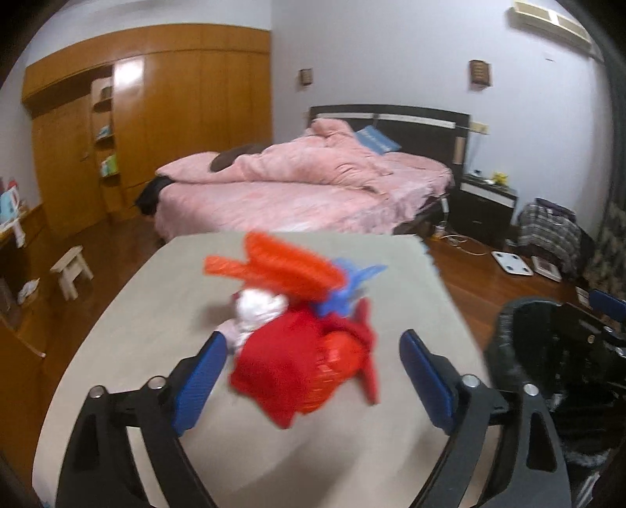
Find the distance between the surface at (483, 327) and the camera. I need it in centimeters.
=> 88.2 cm
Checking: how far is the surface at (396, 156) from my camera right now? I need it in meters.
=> 1.878 m
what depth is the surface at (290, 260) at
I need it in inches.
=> 8.1 in
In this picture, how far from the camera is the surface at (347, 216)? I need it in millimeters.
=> 841 mm
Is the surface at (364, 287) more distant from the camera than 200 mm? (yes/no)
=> yes
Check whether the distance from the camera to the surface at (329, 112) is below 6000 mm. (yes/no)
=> yes
